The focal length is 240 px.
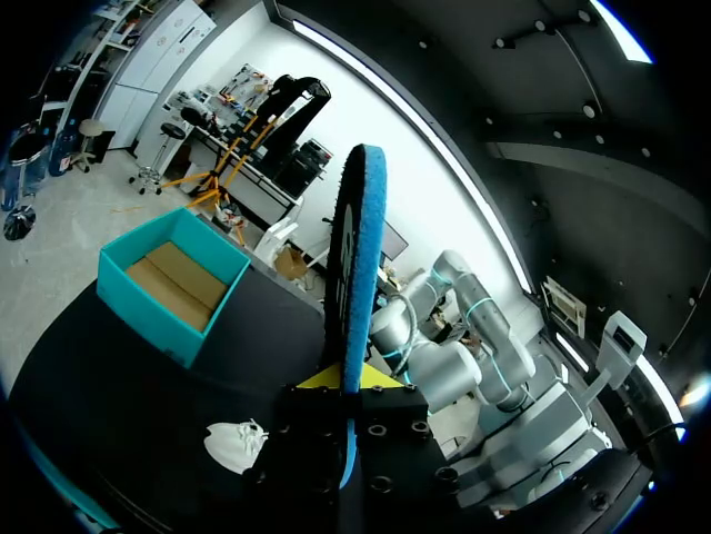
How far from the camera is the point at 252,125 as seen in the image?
202.0 centimetres

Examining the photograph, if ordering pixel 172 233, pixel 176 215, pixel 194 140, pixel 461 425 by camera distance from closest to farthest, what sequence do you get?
pixel 176 215 → pixel 172 233 → pixel 194 140 → pixel 461 425

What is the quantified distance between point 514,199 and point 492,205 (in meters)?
0.47

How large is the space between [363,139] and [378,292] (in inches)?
77.63

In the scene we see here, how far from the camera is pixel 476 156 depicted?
8.339 feet

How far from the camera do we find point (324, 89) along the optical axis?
67.01 inches

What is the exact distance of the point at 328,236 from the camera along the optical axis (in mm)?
3211

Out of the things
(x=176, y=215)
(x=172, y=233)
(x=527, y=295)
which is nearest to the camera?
(x=176, y=215)

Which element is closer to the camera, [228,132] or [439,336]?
[228,132]

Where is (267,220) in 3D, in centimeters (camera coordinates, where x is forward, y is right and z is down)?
(304.7, -119.7, -72.0)

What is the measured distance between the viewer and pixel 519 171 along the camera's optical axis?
259.6 cm

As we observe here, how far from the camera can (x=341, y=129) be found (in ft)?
8.54

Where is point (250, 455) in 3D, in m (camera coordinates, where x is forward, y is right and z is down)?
(0.306, -0.191, 0.338)

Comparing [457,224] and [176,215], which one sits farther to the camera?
[457,224]

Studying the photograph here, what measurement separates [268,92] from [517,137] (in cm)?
272.7

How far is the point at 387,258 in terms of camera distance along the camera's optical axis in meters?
3.38

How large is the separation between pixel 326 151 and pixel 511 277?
4.08 m

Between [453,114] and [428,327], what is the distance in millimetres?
3601

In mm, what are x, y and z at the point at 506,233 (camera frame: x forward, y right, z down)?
(3022, 2337, -610)

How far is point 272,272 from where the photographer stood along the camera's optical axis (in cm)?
102.1

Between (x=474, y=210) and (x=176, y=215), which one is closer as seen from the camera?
(x=176, y=215)

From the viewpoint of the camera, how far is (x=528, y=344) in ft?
14.76

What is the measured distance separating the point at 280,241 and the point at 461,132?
261.6 centimetres
